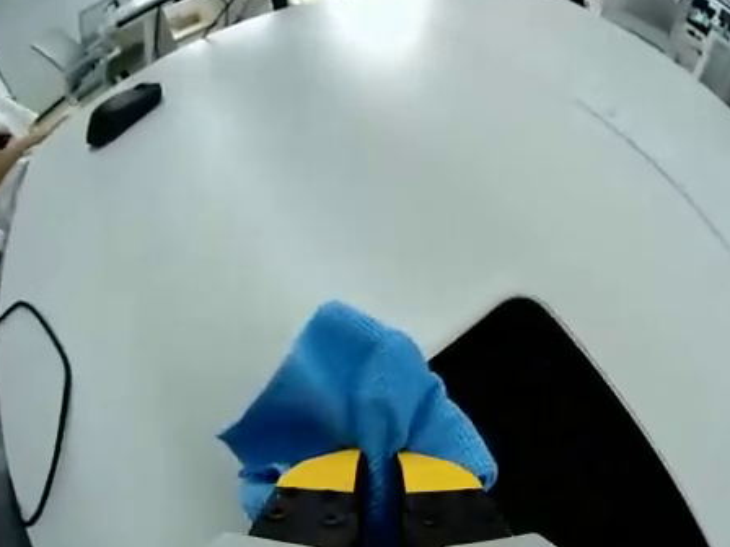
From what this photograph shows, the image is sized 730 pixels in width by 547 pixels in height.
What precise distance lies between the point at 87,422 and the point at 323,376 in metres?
0.152

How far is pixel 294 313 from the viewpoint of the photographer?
16.2 cm

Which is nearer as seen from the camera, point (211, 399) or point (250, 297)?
point (211, 399)

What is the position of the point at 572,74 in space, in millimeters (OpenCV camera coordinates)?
(239, -237, 297)

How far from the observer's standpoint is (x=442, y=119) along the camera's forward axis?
0.237 meters

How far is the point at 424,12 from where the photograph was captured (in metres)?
0.398

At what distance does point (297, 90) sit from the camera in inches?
10.73

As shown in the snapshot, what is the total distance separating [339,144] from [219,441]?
0.642ft

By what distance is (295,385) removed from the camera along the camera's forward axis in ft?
0.361

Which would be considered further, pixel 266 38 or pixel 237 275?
pixel 266 38

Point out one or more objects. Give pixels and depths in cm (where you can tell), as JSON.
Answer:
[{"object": "black cable", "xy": [67, 391]}, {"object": "blue cloth", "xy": [351, 380], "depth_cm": 11.3}]

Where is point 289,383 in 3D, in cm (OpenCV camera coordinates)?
(-2.6, 3.7, 11.0)

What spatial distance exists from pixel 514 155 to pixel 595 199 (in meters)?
0.065

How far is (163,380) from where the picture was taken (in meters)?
0.146

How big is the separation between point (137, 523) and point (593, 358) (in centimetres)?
23.9

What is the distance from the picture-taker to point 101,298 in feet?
0.570

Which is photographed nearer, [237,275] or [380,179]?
[237,275]

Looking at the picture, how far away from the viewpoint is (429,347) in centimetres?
14.8
